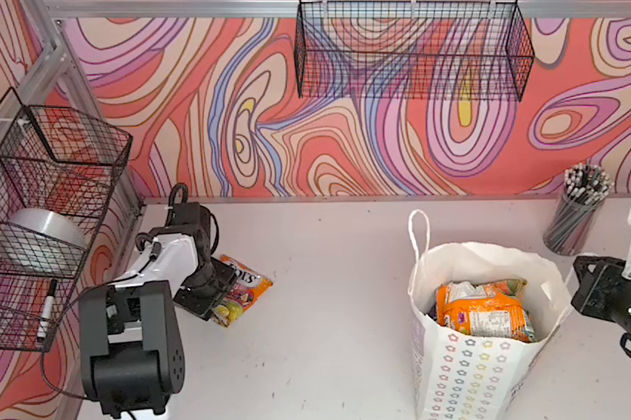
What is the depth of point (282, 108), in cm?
110.4
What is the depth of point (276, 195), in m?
1.274
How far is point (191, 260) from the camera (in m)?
0.762
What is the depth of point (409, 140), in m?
1.172
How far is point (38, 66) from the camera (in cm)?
90.7
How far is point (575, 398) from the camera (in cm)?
93.0
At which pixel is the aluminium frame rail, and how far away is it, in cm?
(318, 5), 90.2 cm
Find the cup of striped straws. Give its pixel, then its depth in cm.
(587, 186), 101.6 cm
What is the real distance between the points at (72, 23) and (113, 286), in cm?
61.0
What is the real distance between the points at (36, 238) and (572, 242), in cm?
94.7
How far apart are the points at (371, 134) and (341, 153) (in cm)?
8.0
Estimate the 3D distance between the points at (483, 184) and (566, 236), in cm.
23.7
